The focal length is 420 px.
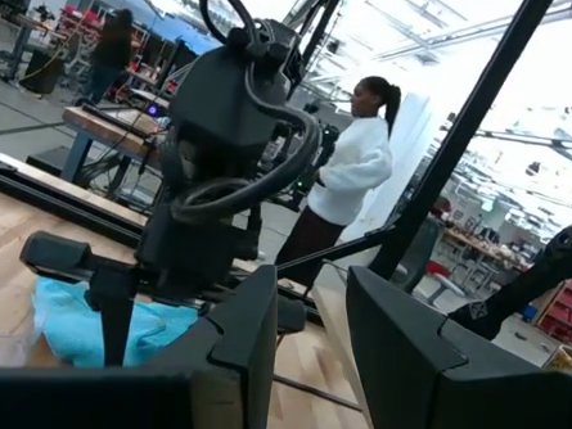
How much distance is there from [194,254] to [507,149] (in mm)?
5086

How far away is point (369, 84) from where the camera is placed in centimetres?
227.4

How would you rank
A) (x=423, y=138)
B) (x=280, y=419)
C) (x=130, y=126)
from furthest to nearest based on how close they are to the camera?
(x=423, y=138) > (x=130, y=126) > (x=280, y=419)

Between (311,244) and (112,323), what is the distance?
220.5 cm

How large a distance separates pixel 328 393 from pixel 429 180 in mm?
410

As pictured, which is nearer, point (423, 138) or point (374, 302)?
point (374, 302)

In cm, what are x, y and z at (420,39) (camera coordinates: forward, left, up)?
(450.7, -146.2, 190.3)

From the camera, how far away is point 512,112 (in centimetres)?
452.5

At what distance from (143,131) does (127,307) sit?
1810mm

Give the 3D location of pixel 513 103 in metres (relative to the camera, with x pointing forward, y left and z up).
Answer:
(4.502, -2.460, 1.203)

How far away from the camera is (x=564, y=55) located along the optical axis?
3.423 metres

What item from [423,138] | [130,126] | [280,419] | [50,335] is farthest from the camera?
[423,138]

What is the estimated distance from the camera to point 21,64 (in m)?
4.868

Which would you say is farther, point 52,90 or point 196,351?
point 52,90

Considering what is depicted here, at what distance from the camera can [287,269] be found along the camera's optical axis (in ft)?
2.635

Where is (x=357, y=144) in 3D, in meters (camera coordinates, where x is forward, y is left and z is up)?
(2.264, -0.389, 0.380)

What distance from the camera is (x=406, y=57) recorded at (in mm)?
4627

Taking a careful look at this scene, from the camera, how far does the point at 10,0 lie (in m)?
4.768

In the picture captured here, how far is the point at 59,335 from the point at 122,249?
0.316 m

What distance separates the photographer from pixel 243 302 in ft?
0.269

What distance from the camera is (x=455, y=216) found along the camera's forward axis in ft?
16.011

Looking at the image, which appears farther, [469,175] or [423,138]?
[469,175]

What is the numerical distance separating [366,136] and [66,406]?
91.20 inches
